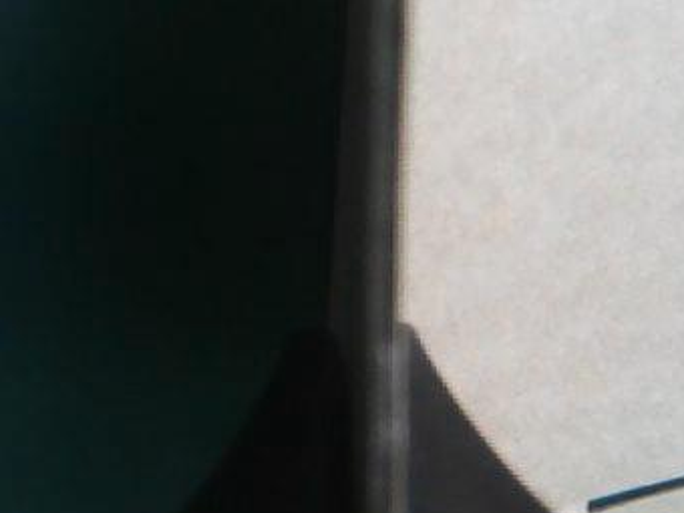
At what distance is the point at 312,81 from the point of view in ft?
0.478

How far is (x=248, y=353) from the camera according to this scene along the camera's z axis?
16.2cm

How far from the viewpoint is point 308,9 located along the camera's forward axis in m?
0.140

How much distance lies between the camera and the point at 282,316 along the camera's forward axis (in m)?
0.162

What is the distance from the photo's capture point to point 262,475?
0.284 feet
